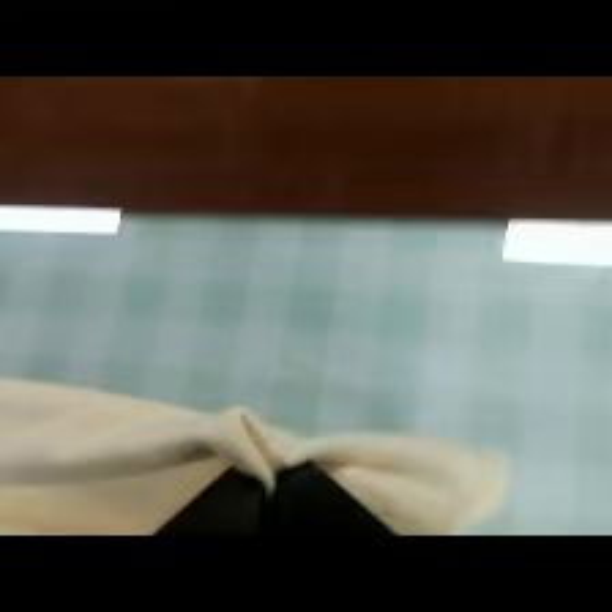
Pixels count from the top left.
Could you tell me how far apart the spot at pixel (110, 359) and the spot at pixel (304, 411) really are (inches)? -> My estimate is 7.0 inches.
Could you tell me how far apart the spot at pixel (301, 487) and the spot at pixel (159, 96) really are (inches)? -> My estimate is 20.2 inches.
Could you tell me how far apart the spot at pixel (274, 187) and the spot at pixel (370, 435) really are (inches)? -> My estimate is 9.6 inches.
